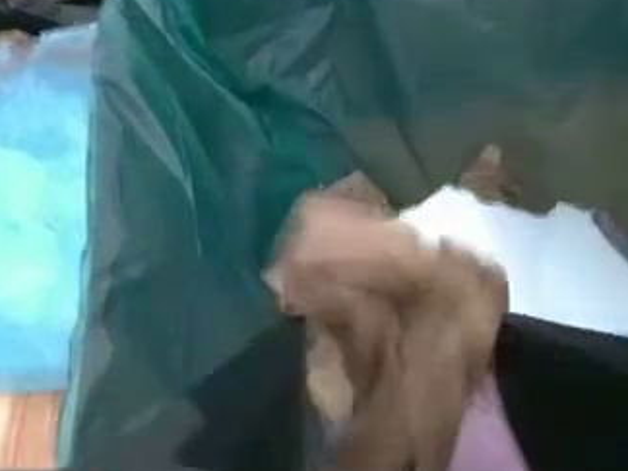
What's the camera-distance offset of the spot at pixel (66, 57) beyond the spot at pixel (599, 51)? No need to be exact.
The spot at pixel (66, 57) sits deeper in the scene than the spot at pixel (599, 51), by 21 cm.
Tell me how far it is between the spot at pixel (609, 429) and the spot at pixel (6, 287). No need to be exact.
Between the spot at pixel (609, 429) and the spot at pixel (6, 287), the distance is 41 cm.
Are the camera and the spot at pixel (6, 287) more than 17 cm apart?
yep
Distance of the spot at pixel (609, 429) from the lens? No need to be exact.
The scene depth at the spot at pixel (609, 429) is 8 cm.
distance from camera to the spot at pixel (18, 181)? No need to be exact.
By my estimate, the spot at pixel (18, 181) is 46 cm from the camera.
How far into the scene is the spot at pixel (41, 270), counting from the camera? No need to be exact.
The depth of the spot at pixel (41, 270) is 41 cm.
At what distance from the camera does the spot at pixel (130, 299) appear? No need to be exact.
The spot at pixel (130, 299) sits 16 cm from the camera.
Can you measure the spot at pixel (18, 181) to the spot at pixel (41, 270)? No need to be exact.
distance from the spot at pixel (18, 181) to the spot at pixel (41, 270) is roughly 9 cm
